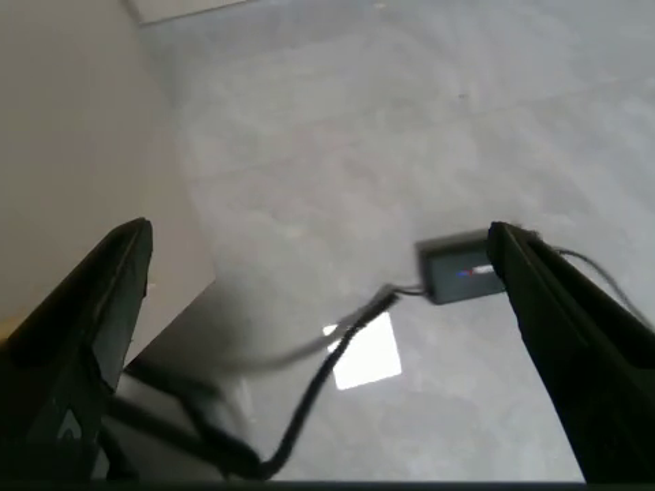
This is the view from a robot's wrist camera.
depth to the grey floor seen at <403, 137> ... 812 millimeters
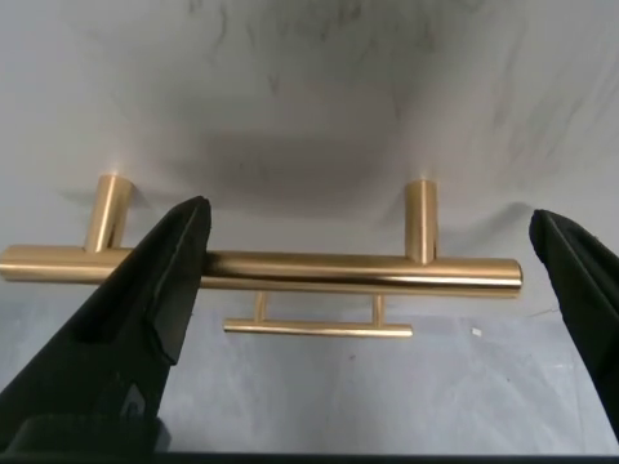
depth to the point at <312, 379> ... 470 millimeters
